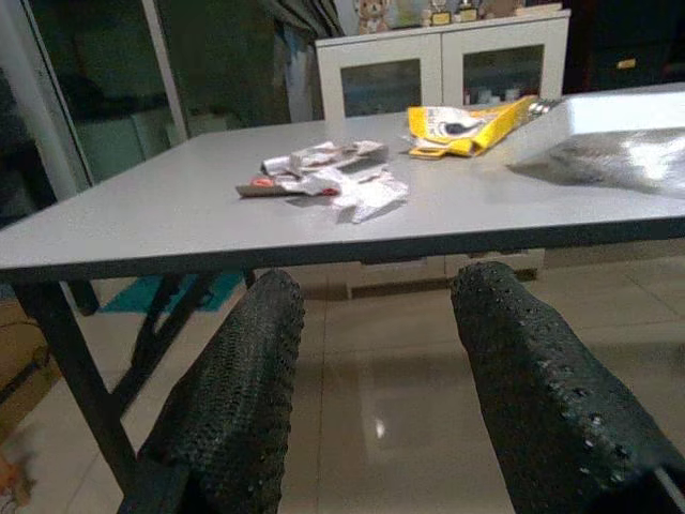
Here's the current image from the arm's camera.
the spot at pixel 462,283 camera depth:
17.1cm
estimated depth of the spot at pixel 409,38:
126.8cm
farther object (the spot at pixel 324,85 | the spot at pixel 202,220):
the spot at pixel 324,85
